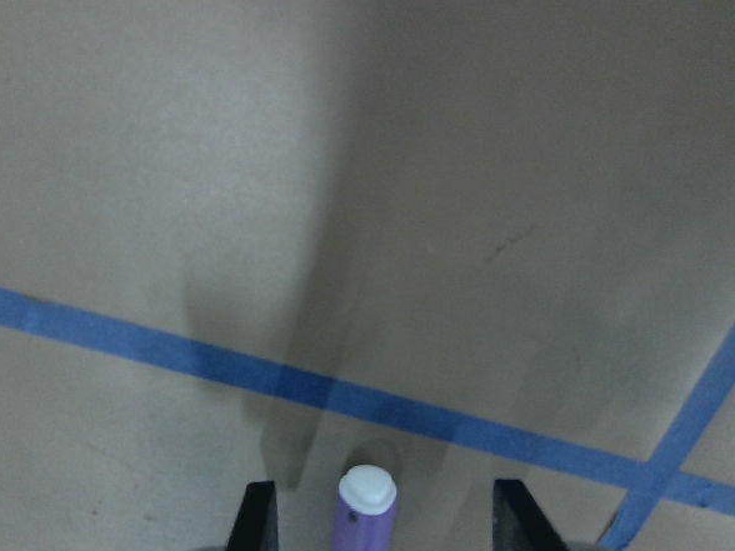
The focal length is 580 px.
> How far the fingers are from the purple pen?
13 millimeters.
